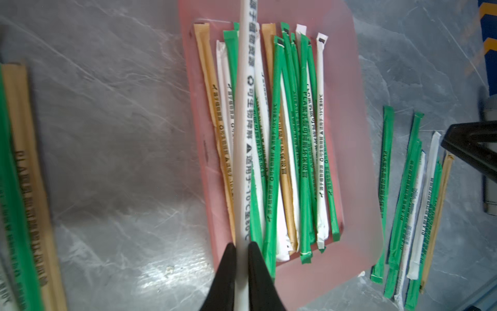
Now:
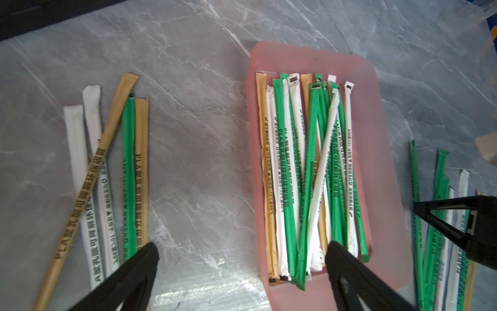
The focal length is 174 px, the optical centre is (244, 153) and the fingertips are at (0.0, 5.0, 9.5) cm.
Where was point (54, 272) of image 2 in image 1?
out of view
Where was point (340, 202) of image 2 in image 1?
[309, 182]
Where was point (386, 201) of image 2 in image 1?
[359, 175]
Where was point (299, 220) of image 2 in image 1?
[265, 211]
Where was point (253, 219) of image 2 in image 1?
[206, 215]
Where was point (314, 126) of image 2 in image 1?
[280, 93]
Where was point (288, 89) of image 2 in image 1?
[246, 44]
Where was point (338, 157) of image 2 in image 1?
[308, 130]
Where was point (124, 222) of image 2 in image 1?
[10, 249]
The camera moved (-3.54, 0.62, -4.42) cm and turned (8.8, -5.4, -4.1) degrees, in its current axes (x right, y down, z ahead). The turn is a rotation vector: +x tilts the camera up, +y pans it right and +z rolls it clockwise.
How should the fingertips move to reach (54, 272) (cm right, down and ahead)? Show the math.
Same point in image 1: out of view, so can't triangulate
Depth ≈ 14.2 cm
Right of the camera ≈ -15.6 cm
Down from the camera ≈ 9.2 cm
From the fingertips = (right, down, depth) - fingertips = (-15.6, 9.2, 14.2) - (0.0, 5.0, 9.5) = (-15.6, 4.2, 4.7) cm
Between the fingers? no
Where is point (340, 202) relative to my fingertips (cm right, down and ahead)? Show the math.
Same point in image 1: (309, 182)
Lens distortion: small, but non-square pixels can throw off triangulation
Depth ≈ 23.1 cm
Right of the camera ≈ 12.7 cm
Down from the camera ≈ 6.1 cm
From the fingertips = (right, down, depth) - fingertips = (12.7, 6.1, 23.1) - (0.0, 5.0, 9.5) = (12.7, 1.1, 13.6) cm
Between the fingers? no
